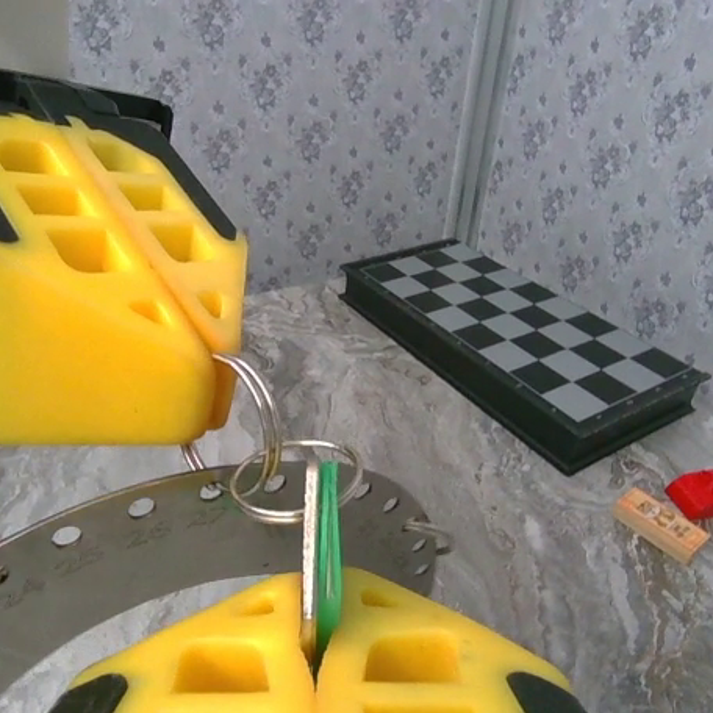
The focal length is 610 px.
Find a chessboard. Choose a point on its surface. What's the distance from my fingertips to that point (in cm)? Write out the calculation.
Where the fingertips would meet: pixel (315, 607), depth ≈ 9.3 cm
Chessboard: pixel (579, 386), depth ≈ 53.9 cm
Ahead = object depth - fingertip depth = 53.9 - 9.3 = 44.6 cm
Right of the fingertips ≈ 23.9 cm
Down from the fingertips ≈ -2.6 cm
Distance = √(ahead² + right² + down²) = √(44.6² + 23.9² + (-2.6)²) = 50.7 cm
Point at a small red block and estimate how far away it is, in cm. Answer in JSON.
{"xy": [707, 493], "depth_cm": 47.0}
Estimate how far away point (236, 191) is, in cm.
73.7
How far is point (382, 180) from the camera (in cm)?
81.2
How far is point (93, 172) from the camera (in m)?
0.109
